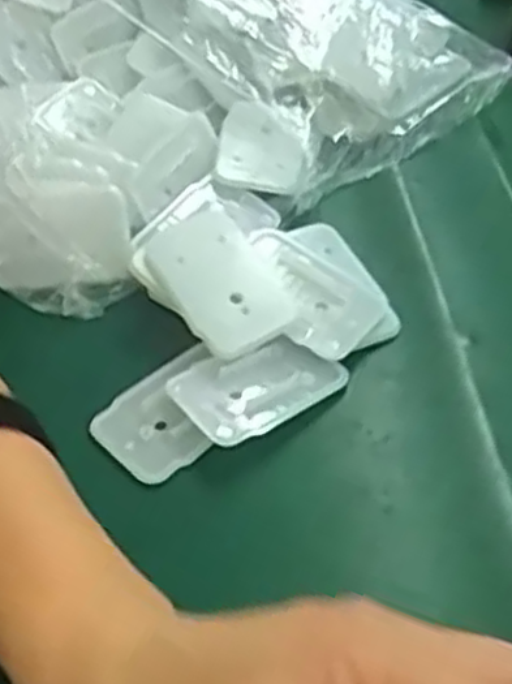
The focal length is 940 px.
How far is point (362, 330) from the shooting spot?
398 millimetres

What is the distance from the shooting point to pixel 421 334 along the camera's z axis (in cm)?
40.3

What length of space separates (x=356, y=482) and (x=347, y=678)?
0.501 feet

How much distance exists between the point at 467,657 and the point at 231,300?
0.652 ft

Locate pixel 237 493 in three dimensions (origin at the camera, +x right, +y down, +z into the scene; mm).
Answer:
(-7, 58, 361)

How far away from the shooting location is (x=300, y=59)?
47.9 cm

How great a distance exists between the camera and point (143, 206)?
0.432m

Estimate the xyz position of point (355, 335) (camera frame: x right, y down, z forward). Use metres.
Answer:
(0.041, -0.003, 0.396)

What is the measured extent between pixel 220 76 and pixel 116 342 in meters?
0.155

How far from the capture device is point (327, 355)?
0.393 m

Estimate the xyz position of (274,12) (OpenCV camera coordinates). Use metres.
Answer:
(0.009, -0.171, 0.488)

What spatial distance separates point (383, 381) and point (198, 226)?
10.5 centimetres

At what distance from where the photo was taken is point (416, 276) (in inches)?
16.70

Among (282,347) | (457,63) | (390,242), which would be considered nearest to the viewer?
(282,347)

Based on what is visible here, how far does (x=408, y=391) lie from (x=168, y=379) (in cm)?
9.7

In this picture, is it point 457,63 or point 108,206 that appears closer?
point 108,206

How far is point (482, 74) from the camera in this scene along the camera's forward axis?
47.9 cm

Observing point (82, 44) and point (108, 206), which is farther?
point (82, 44)

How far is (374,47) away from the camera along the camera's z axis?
479 millimetres

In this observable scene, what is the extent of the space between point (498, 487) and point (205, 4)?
0.955ft

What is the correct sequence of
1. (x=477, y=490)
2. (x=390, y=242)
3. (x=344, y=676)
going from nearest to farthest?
1. (x=344, y=676)
2. (x=477, y=490)
3. (x=390, y=242)

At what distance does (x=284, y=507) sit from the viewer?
0.356m

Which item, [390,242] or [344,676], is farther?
[390,242]
